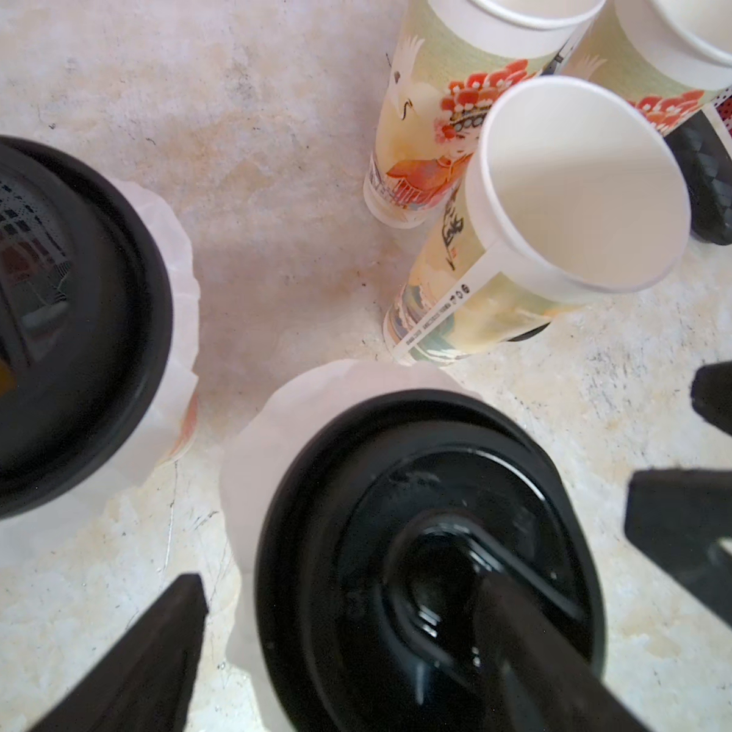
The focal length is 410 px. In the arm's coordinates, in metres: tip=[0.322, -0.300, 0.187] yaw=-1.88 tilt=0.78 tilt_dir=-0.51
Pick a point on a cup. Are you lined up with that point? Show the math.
Cup: at (522, 242)
Where the gripper would land if lowered vertically: (336, 594)
Offset right in the picture ≈ 0.067 m
Offset up in the picture ≈ 0.097 m
Picture right, in the arm's axes = (cos(yaw), sin(yaw)) = (cos(-1.88), sin(-1.88)) = (-0.304, -0.953)
Picture up, in the arm's axes = (-sin(yaw), cos(yaw)) = (0.953, -0.304)
Move = offset right × picture right + offset up × picture up = 0.067 × (-0.304, -0.953) + 0.097 × (0.953, -0.304) = (0.072, -0.093) m
Target = tip + move = (0.322, -0.300) + (0.072, -0.093) = (0.394, -0.393) m
Distance to move = √(0.072² + (-0.093)²) = 0.118 m
Lined up (within 0.02 m)? 0.118 ≥ 0.02, so no
